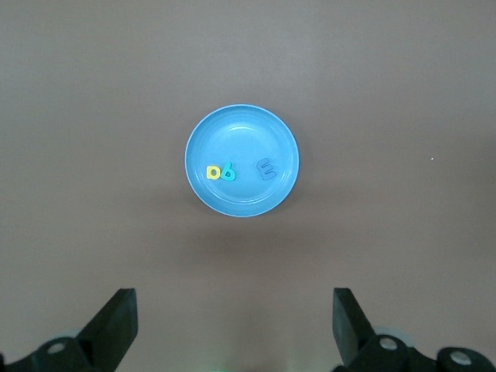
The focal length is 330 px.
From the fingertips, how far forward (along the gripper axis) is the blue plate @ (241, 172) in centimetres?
43.6 cm
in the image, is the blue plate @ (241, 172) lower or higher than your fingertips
higher
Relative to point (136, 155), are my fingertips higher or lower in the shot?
lower
